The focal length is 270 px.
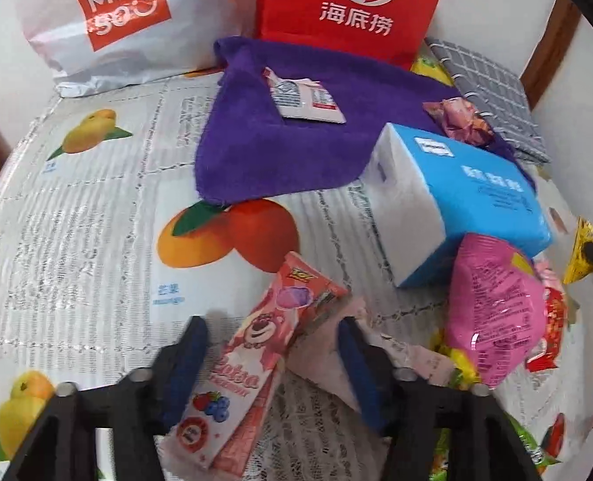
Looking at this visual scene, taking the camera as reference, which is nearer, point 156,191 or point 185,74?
point 156,191

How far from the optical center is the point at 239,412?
0.078 m

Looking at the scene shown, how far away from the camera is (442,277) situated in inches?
5.93

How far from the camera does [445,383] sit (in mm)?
105

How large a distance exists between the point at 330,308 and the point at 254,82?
173 mm

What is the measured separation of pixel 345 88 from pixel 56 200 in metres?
0.312

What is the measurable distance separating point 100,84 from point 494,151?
0.496 m

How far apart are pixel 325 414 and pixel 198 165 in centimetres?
15.5

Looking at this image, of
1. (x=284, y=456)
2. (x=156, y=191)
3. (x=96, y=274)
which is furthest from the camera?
(x=156, y=191)

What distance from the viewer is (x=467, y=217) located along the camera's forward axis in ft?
0.396

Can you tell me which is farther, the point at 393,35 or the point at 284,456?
the point at 393,35

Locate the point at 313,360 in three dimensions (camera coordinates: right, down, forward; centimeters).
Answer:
(0.9, 5.6, 11.9)

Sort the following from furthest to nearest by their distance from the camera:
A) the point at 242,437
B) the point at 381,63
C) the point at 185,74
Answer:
the point at 381,63, the point at 185,74, the point at 242,437

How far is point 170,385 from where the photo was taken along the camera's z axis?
0.224ft

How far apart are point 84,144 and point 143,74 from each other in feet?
0.409

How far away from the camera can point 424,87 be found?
0.326 m

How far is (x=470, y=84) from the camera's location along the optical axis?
0.324 m

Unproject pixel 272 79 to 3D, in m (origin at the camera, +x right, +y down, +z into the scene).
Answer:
(-0.020, -0.155, 0.227)

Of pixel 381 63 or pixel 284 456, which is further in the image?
pixel 381 63

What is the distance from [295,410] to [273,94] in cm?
23.4

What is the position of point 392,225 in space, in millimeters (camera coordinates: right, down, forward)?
(59, -10, 160)

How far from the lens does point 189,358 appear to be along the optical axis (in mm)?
87

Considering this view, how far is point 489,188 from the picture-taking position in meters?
0.139
